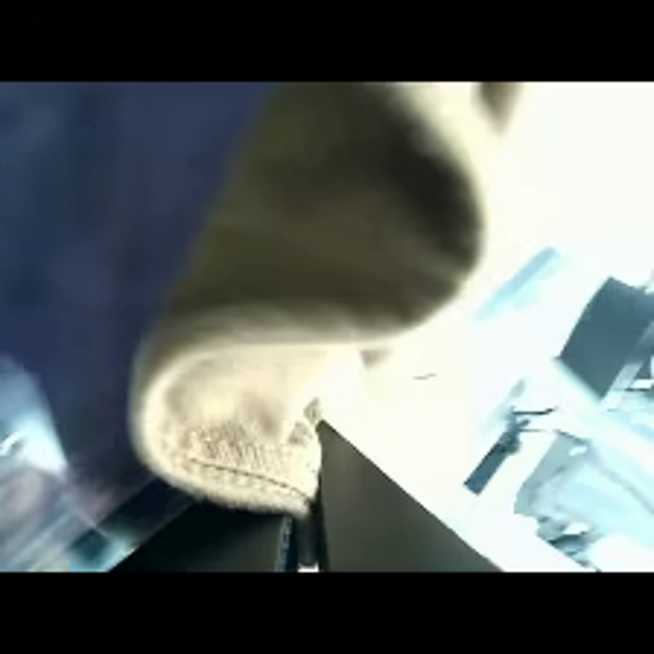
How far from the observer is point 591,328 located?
27.58 inches

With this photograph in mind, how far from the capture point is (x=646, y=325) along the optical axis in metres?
0.69
